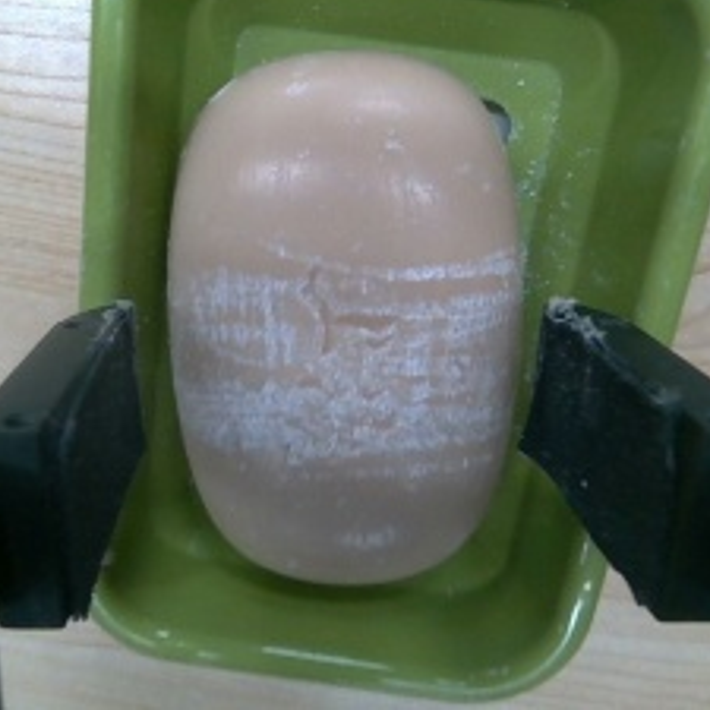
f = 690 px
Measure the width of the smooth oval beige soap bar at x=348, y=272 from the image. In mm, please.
42 millimetres

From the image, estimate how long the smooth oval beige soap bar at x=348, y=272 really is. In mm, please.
65 millimetres

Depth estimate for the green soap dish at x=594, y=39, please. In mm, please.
112 millimetres

